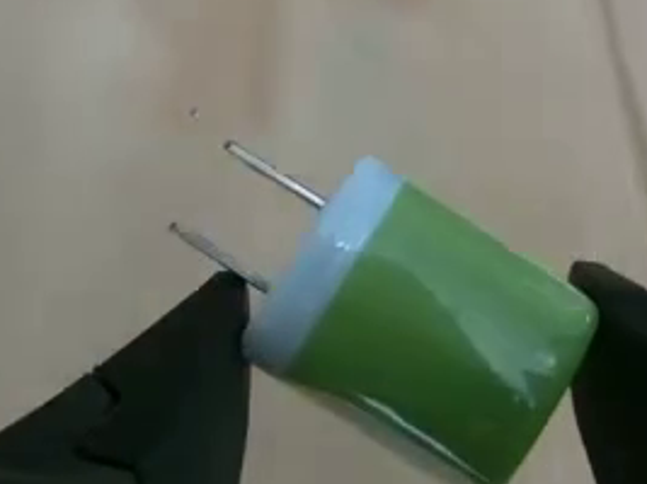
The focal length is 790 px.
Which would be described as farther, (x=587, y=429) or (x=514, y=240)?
(x=514, y=240)

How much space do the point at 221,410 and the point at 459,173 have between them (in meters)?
0.124

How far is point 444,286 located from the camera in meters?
0.088

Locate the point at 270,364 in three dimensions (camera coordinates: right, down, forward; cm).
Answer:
(-0.6, 1.4, 9.0)

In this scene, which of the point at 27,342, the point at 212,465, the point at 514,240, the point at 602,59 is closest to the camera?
the point at 212,465

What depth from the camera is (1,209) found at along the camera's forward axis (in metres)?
0.171

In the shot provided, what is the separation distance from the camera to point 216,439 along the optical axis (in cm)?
8.4

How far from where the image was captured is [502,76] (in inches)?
8.34

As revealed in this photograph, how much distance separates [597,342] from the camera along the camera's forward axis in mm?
90

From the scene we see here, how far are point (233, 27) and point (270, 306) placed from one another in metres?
0.130

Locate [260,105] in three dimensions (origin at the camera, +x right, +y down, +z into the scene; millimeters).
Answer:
(-15, -34, 194)

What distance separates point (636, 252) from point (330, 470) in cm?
9.5

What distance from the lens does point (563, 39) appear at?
0.222m

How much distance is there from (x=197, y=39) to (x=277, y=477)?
10.8 centimetres

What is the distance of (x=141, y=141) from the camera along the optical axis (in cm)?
18.4

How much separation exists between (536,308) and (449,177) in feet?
0.354

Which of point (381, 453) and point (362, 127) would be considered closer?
point (381, 453)

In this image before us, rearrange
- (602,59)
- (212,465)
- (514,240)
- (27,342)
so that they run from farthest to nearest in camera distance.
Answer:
(602,59) > (514,240) > (27,342) > (212,465)

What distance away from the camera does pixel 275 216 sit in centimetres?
18.2

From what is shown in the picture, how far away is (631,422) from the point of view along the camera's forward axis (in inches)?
3.30

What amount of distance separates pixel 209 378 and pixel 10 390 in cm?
9.3

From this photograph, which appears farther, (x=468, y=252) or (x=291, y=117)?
(x=291, y=117)

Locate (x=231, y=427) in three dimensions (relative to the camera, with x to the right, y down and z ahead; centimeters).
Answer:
(-1.0, 2.0, 9.0)
